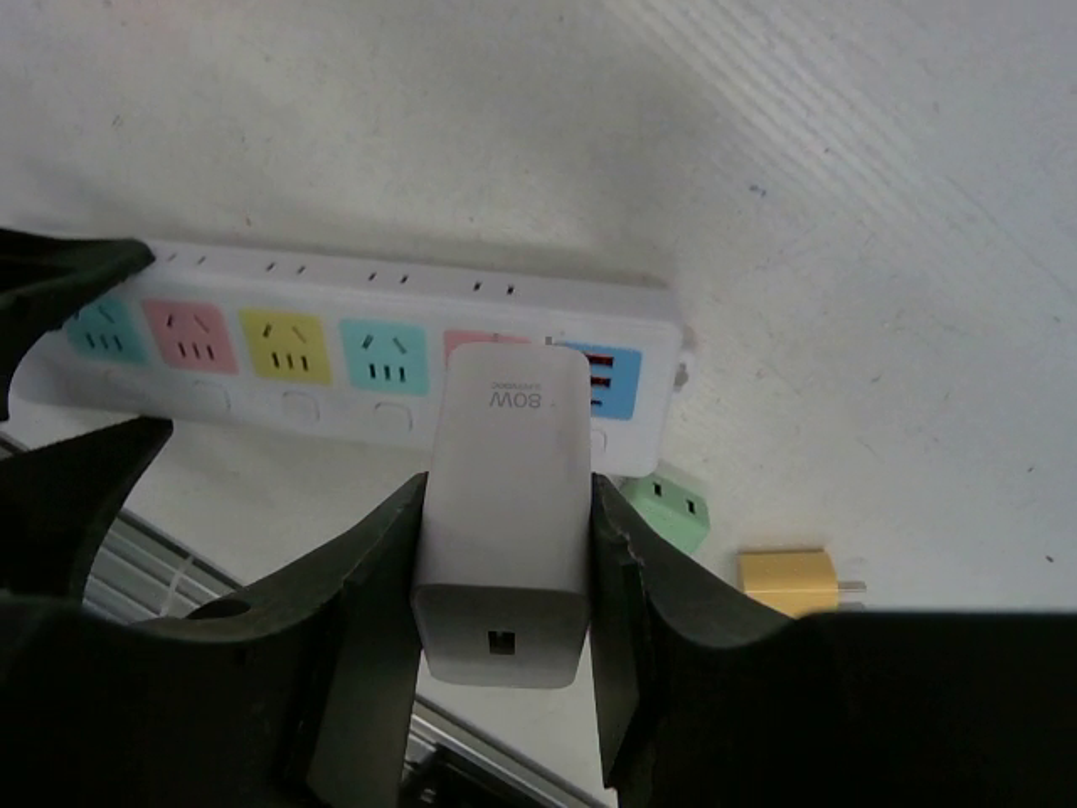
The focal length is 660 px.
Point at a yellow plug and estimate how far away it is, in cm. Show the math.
Pixel: (795, 581)
Endpoints: (741, 584), (838, 584)
Size in the image = 838 - 741 = 97 px
Physical size: about 4.4 cm
Distance = focal length * physical size / size in the image = 660 * 4.4 / 97 = 29.9 cm
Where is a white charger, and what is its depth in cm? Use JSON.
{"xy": [498, 584], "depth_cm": 11.0}
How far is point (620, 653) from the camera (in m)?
0.081
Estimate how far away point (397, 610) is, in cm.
10.6
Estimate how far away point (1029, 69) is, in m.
0.224
